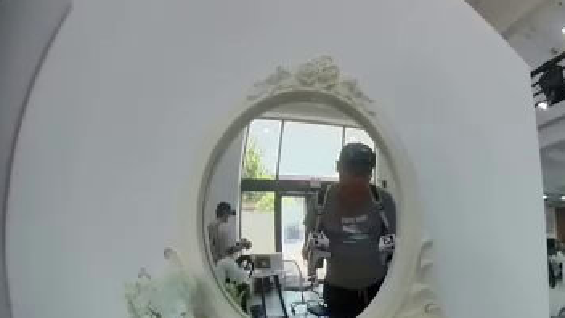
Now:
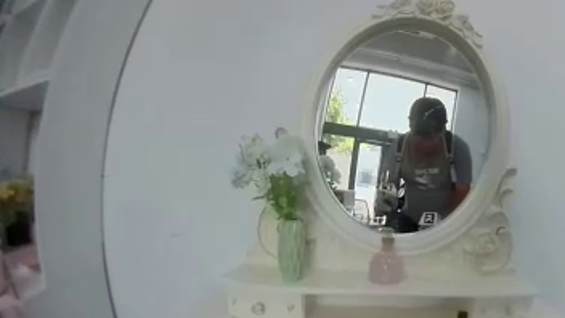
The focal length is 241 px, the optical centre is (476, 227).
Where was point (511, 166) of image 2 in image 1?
[426, 238]
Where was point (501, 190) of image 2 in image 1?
[421, 265]
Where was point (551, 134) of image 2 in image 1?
[465, 190]
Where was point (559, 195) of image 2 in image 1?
[484, 250]
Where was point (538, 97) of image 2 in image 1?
[445, 154]
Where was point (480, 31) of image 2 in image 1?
[371, 96]
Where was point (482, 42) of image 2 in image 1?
[374, 108]
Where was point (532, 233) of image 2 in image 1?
[463, 298]
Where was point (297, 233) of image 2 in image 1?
out of view
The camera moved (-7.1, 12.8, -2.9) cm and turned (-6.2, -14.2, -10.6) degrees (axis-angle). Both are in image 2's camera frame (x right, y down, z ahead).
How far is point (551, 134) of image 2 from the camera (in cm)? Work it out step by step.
Match in image 1: (465, 190)
Lens distortion: too large to triangulate
Depth by eye ≈ 77.5 cm
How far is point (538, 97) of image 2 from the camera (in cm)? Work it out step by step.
Match in image 1: (445, 154)
Lens distortion: too large to triangulate
Depth by eye ≈ 73.2 cm
